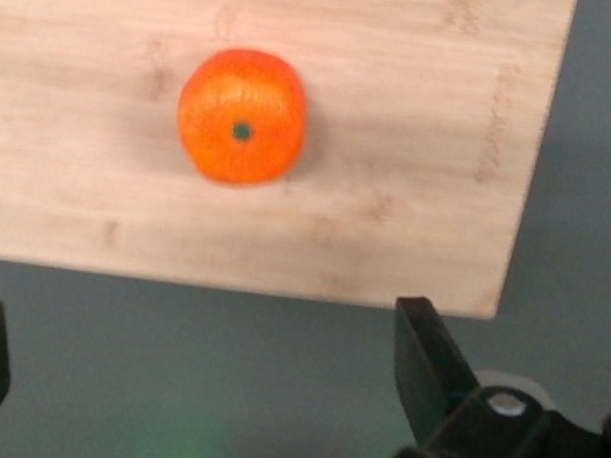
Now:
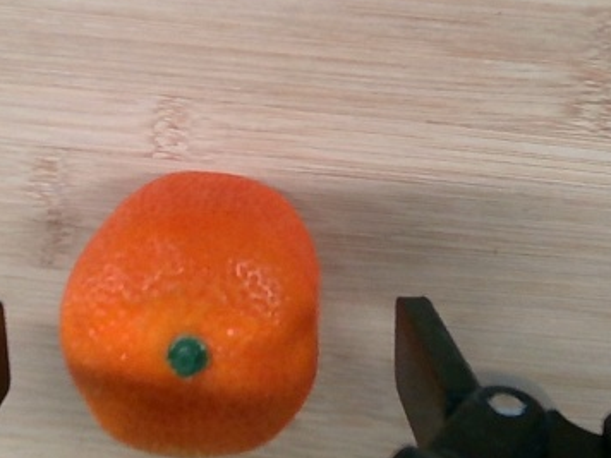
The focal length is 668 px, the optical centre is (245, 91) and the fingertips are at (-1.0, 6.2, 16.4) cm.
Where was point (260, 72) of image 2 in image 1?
out of view
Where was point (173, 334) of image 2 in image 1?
[235, 123]
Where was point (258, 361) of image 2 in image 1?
[275, 135]
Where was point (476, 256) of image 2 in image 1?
[392, 100]
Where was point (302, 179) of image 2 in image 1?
[298, 54]
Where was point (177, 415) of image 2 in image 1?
[235, 160]
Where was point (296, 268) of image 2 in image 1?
[294, 95]
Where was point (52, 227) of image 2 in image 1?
[157, 79]
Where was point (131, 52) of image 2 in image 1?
out of view
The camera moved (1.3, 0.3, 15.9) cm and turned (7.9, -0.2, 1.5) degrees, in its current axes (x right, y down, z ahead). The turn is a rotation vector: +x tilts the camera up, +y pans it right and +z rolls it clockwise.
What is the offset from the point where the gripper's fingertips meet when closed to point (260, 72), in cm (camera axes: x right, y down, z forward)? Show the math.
Match in image 1: out of view, so can't triangulate
Depth ≈ 19.3 cm
Right of the camera = (x − centre x) × depth / focal length = (260 − 245) × 19.3 / 668 = 0.4 cm
Down from the camera = (y − centre y) × depth / focal length = (72 − 91) × 19.3 / 668 = -0.5 cm
From the fingertips = (right, down, depth) − fingertips = (0.4, -0.5, 19.3) − (-1.0, 6.2, 16.4) = (1.4, -6.7, 2.9) cm
Between the fingers? no
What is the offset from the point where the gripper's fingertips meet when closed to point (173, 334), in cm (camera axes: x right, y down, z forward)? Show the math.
Match in image 1: (235, 123)
Lens distortion: small
With the camera's turn undone = (235, 123) rotated by (-7.9, 0.2, -1.5) degrees = (239, 217)
Parallax in y = 217 − 334 = -117 px
Pixels from centre = 217 − 91 = 126 px
Depth = (focal length × move down − pixels from centre × move ahead) / parallax = (668 × 0.3 − 126 × 15.9) / (-117) = (200.4 − 2003.4) / (-117) = -1803 / (-117) = 15.4 cm
Right of the camera = (x − centre x) × depth / focal length = (173 − 245) × 15.4 / 668 = -1.7 cm
Down from the camera = (y − centre y) × depth / focal length = (334 − 91) × 15.4 / 668 = 5.6 cm
From the fingertips = (right, down, depth) − fingertips = (-1.7, 5.6, 15.4) − (-1.0, 6.2, 16.4) = (-0.7, -0.6, -1.0) cm
Between the fingers? yes
